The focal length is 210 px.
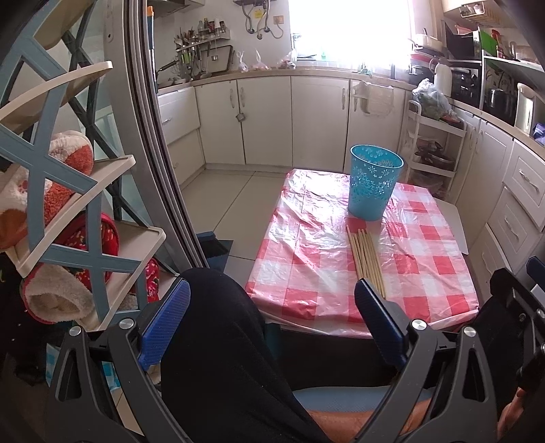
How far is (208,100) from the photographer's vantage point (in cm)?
129.0

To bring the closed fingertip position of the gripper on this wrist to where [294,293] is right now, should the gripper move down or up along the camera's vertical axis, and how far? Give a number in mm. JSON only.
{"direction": "down", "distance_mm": 88}

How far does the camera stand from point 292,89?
1131mm

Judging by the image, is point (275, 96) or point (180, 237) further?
point (275, 96)

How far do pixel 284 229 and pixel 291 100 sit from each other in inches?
41.99

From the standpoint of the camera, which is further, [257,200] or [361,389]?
[257,200]

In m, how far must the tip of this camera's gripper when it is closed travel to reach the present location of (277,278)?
0.246

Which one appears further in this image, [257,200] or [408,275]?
[257,200]

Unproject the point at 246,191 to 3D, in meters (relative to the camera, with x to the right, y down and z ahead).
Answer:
(-0.167, -0.203, 1.412)

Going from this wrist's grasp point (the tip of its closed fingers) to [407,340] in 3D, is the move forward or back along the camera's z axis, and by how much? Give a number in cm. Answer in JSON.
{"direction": "back", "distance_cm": 7.2}

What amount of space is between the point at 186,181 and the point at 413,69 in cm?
207.9

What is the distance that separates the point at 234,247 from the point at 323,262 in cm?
69.5

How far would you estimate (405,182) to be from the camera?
106.4cm

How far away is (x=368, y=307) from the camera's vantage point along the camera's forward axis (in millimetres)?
91

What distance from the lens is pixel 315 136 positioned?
1.299 metres

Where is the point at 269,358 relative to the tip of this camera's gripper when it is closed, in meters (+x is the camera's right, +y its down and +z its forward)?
(-0.002, 0.124, 0.075)

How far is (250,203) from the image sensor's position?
4.293 ft

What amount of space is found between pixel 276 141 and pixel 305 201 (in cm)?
98.5

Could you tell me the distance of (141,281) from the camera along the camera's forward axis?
31.6 cm

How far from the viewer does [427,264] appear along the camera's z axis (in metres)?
0.356

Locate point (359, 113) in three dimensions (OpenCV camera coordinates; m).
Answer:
(0.554, -0.673, 1.100)

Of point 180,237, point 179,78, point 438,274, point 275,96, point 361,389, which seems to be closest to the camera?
point 361,389

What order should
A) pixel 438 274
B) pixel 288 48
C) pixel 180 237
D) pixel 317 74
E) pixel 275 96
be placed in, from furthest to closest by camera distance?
pixel 288 48
pixel 275 96
pixel 317 74
pixel 180 237
pixel 438 274

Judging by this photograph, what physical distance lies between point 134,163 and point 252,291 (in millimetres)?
290

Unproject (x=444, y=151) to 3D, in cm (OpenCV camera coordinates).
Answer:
(108.3, -43.7, 91.6)

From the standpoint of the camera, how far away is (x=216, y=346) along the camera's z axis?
19.3 cm

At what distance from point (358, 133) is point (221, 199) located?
3.287 ft
